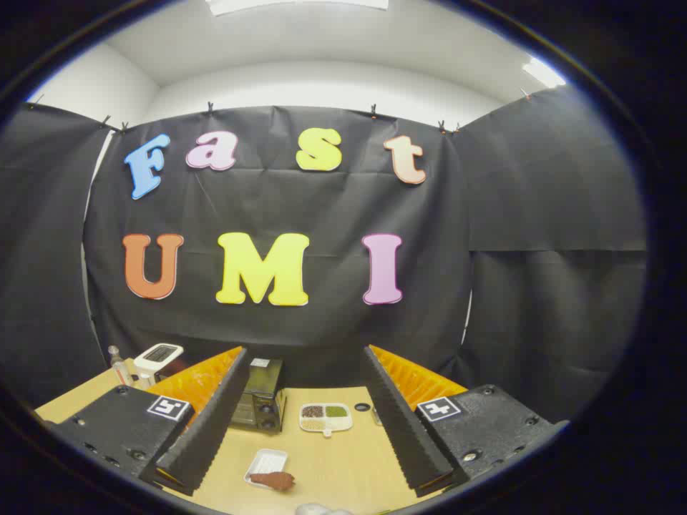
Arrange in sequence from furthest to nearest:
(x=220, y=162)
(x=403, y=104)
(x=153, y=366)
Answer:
(x=403, y=104)
(x=220, y=162)
(x=153, y=366)

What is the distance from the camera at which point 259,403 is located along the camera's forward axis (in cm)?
41.3

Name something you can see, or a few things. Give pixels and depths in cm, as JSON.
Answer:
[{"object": "toaster oven", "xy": [260, 400], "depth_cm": 41.3}]

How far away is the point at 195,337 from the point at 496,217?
1.309 metres

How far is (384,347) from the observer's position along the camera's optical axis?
0.852 m

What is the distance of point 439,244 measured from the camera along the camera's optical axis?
89.6 cm

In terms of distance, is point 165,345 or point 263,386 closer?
point 263,386

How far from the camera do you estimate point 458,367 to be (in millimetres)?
845

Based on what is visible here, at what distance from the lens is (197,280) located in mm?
743

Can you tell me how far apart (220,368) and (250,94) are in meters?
1.303

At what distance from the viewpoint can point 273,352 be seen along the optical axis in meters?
0.766

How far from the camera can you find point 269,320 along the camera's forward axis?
787 mm

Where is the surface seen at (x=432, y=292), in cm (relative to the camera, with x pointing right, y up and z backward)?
(36.7, -15.8, -88.1)

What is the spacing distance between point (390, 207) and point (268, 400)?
850 mm

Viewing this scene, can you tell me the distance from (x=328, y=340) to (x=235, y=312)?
36.8cm

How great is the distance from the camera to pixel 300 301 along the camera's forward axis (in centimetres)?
81.8

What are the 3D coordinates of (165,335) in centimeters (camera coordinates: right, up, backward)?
(-70.7, -37.1, -67.2)

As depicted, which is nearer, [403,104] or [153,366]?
[153,366]
